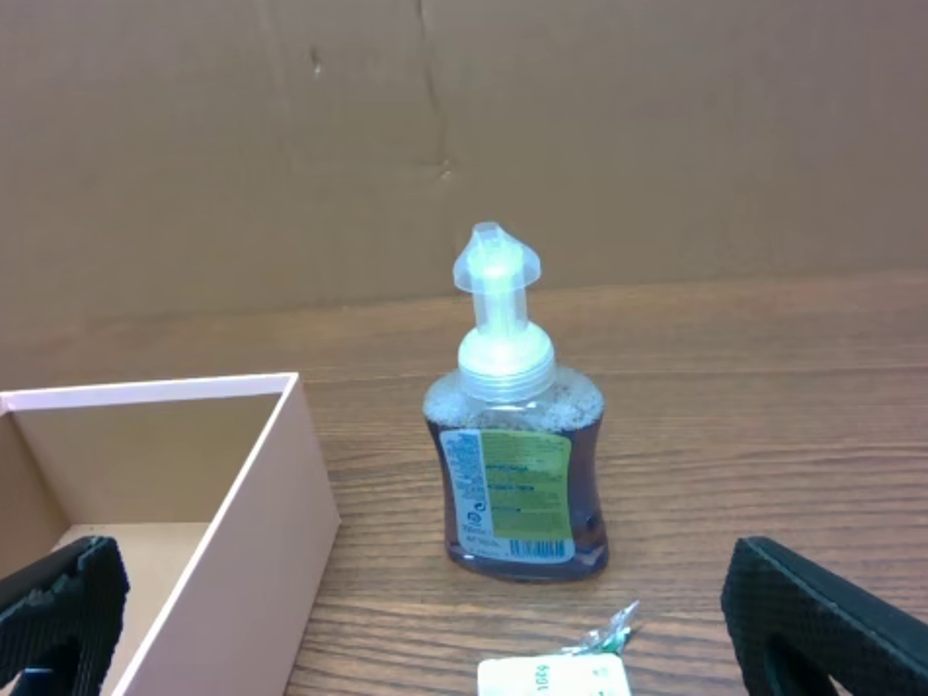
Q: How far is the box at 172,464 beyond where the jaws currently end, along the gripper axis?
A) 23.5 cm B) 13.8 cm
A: A) 23.5 cm
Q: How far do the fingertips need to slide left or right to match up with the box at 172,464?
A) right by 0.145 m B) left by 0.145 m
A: B) left by 0.145 m
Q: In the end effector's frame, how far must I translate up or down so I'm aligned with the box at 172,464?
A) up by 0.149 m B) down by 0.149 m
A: B) down by 0.149 m
